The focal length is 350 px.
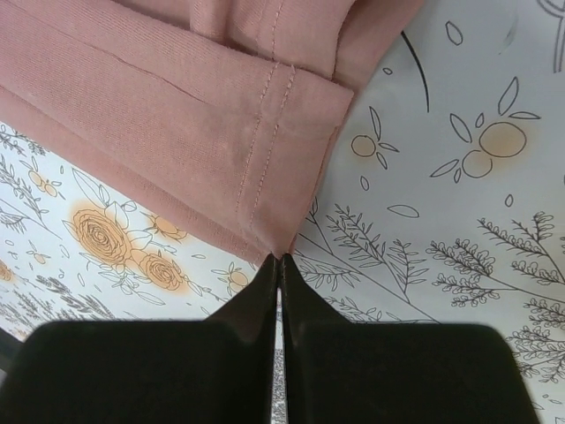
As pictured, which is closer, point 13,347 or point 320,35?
point 320,35

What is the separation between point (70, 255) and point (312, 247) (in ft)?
0.556

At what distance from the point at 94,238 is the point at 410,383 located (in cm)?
21.5

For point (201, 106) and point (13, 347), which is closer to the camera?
point (201, 106)

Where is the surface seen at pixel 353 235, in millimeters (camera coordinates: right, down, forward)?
(29, 8, 143)

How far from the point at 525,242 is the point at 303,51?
0.100 metres

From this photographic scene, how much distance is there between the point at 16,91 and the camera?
15.3 cm

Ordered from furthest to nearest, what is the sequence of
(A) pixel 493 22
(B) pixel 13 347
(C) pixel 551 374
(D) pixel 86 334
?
(B) pixel 13 347
(C) pixel 551 374
(A) pixel 493 22
(D) pixel 86 334

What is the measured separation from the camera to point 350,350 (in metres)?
0.032

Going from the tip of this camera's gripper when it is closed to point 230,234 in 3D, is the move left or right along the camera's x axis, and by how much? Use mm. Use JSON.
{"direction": "left", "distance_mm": 22}

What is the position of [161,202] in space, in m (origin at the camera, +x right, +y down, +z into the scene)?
(-0.058, -0.006, 0.165)

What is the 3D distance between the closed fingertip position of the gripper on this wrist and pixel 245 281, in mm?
39

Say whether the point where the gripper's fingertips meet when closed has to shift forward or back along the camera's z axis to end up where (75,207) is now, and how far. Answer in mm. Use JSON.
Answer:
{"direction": "forward", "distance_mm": 47}

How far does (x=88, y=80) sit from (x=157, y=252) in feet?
0.305

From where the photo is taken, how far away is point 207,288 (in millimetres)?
195

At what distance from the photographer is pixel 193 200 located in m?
0.152

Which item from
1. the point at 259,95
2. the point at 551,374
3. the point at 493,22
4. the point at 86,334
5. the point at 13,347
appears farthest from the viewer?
the point at 13,347

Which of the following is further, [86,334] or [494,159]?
[494,159]

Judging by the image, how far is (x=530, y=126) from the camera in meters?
0.101

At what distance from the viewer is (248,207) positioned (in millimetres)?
142

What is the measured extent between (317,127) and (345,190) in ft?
0.092

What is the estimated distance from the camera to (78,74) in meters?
0.137

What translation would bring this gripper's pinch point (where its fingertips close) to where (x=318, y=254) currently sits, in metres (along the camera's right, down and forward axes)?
(0.017, -0.002, 0.006)

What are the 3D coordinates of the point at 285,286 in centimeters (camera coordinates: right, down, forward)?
(0.1, 2.1, 10.3)

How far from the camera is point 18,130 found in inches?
6.74

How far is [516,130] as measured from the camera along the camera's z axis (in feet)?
0.339
